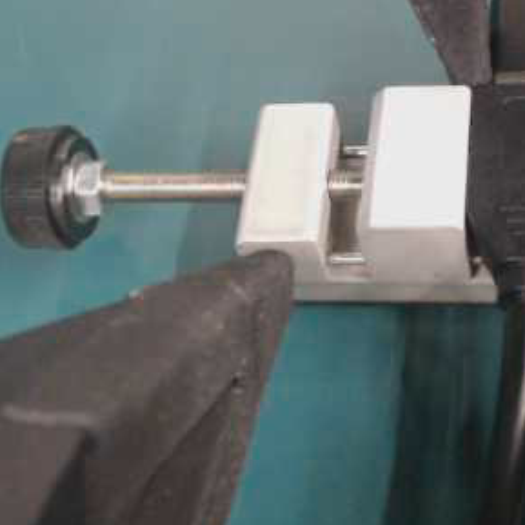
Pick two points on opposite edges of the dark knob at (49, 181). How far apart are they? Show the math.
True size: about 1.8 cm
Edge pixels: (49, 128), (49, 247)
Size in pixels = 247 - 128 = 119 px
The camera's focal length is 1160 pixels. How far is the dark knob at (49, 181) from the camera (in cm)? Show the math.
Distance = focal length * true size / size in pixels = 1160 * 1.8 / 119 = 17.5 cm
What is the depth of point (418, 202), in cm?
15.8
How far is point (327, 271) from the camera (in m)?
0.169
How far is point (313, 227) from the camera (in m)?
0.163
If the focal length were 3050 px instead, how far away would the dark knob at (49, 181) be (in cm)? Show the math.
Distance = focal length * true size / size in pixels = 3050 * 1.8 / 119 = 46.1 cm
